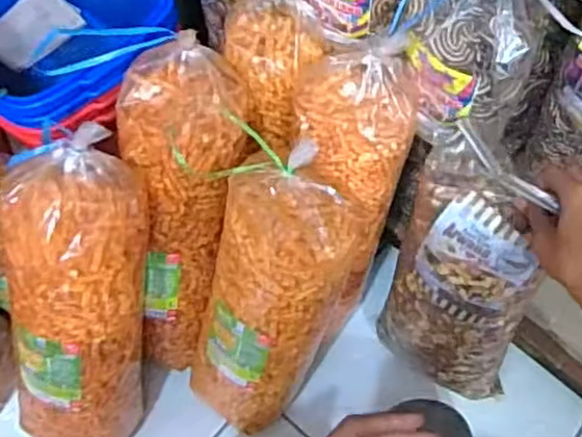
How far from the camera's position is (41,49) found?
1.239 meters

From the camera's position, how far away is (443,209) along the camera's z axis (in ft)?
2.439

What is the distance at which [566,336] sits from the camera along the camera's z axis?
975 mm

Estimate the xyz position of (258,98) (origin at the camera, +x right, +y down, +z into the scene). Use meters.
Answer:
(-0.037, -0.149, 0.839)

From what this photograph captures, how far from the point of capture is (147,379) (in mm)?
1009

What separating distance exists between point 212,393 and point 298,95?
0.436 meters

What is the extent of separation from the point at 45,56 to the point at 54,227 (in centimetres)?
62.2

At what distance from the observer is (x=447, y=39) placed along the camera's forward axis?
2.329ft

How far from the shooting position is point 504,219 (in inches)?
27.57

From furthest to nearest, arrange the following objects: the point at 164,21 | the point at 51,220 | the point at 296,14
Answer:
1. the point at 164,21
2. the point at 296,14
3. the point at 51,220

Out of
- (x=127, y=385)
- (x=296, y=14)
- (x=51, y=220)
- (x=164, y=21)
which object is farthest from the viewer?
(x=164, y=21)

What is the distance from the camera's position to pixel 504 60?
27.02 inches

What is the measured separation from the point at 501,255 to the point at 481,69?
20.2 centimetres

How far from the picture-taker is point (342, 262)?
752 millimetres

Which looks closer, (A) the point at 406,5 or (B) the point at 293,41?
(A) the point at 406,5

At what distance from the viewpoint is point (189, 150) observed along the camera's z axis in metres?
0.776

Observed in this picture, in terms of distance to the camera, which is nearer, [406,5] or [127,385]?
[406,5]

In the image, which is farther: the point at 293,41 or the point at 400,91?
the point at 293,41

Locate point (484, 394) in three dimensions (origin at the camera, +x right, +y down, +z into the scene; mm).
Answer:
(289, 259, 998)

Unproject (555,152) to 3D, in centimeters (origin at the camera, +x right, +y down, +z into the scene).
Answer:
(36.6, -9.1, 89.8)

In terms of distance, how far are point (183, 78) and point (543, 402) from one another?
695mm

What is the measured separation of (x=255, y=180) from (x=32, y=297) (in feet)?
0.870

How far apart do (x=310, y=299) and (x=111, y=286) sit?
0.704ft
